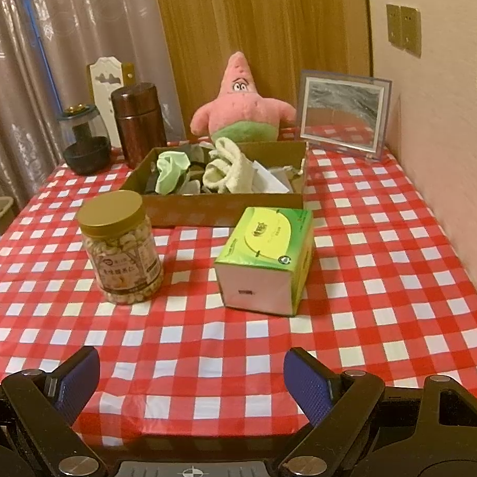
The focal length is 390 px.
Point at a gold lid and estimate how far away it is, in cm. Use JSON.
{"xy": [112, 214], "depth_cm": 49.3}
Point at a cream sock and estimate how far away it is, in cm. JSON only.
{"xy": [229, 171], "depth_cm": 64.5}
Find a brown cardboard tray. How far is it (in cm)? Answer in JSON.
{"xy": [223, 208], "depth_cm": 62.6}
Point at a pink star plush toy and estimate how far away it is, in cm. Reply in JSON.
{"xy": [242, 101], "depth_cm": 79.1}
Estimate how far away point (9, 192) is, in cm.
217.6
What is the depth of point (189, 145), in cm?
73.4
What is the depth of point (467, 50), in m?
0.360
